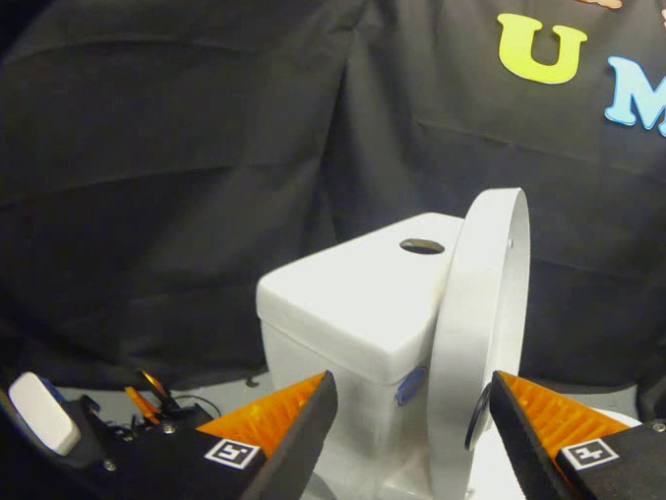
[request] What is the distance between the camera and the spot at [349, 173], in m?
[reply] 1.053 m
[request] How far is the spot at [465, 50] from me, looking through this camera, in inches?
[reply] 33.2 in
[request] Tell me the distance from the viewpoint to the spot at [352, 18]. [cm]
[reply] 87.7 cm
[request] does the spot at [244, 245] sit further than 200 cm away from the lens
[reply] No
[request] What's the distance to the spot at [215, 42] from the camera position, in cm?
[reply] 65.1 cm
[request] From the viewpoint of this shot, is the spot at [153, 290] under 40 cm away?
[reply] No
